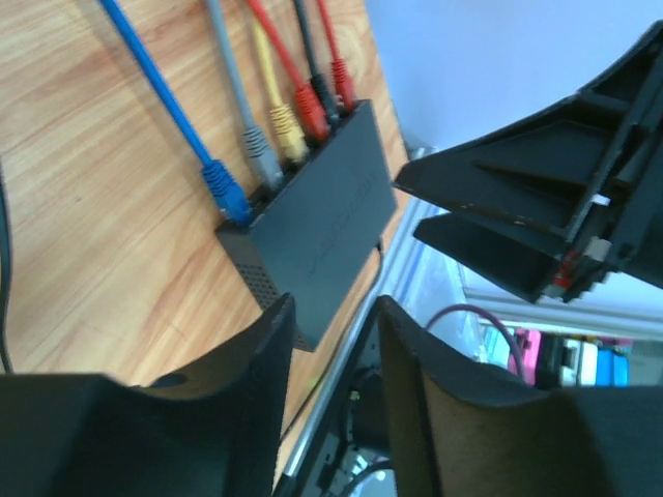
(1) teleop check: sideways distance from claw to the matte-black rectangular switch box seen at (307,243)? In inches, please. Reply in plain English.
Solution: 0.7 inches left, roughly.
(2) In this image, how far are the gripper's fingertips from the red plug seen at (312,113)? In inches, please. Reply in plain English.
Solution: Something like 5.9 inches.
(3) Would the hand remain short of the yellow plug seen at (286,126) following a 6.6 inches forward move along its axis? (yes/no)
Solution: No.
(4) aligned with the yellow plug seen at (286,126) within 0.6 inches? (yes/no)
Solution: No.
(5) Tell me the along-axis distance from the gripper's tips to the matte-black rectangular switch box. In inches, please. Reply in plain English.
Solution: Still 3.2 inches.
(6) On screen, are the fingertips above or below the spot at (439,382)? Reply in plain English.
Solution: The fingertips appear above the spot at (439,382) in the photo.
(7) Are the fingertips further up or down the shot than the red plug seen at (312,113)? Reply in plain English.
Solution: The fingertips are further down in the shot.
